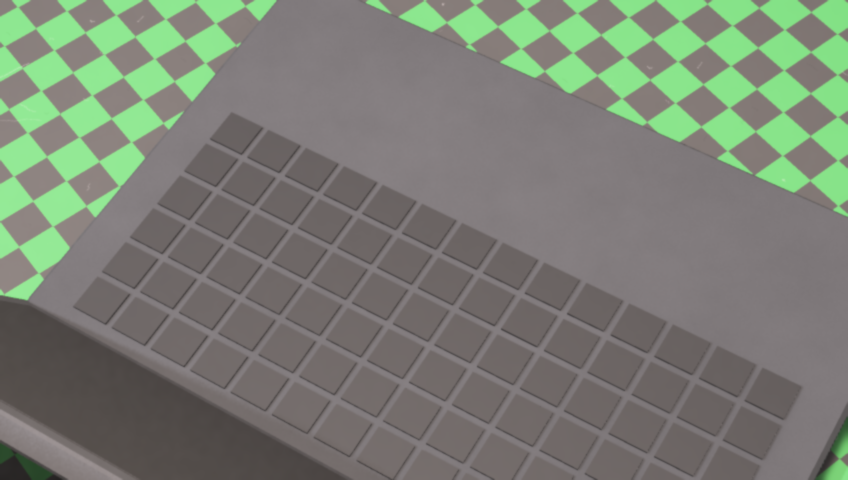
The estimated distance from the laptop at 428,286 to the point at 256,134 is 0.105 m.
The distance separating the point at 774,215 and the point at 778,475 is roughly 0.115 m.
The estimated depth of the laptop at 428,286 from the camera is 0.656 m.
